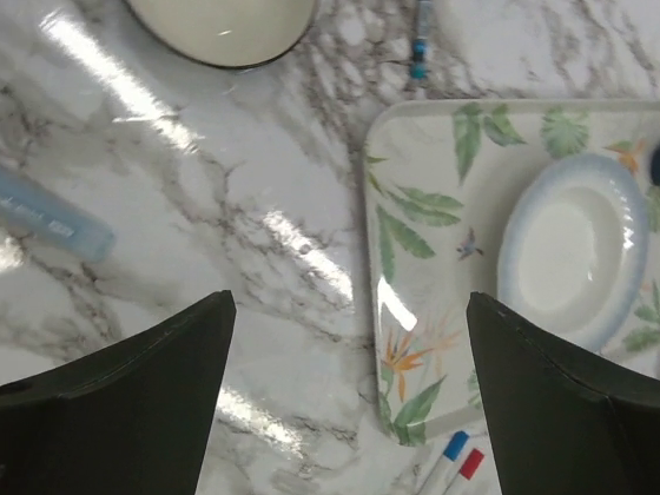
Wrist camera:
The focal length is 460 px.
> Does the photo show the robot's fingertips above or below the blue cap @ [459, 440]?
The robot's fingertips appear above the blue cap @ [459, 440] in the photo.
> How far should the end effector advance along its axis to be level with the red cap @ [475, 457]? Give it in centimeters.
5.8 centimeters along the approach axis.
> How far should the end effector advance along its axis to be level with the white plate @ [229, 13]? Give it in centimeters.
21.5 centimeters along the approach axis.
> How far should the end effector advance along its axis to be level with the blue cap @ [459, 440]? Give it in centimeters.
6.8 centimeters along the approach axis.
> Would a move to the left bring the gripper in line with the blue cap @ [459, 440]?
no
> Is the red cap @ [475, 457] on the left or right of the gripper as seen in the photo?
Going by the photo, right.
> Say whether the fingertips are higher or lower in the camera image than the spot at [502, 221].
The fingertips are lower in the camera image.
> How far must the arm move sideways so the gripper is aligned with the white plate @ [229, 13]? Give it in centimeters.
About 8.1 centimeters left.
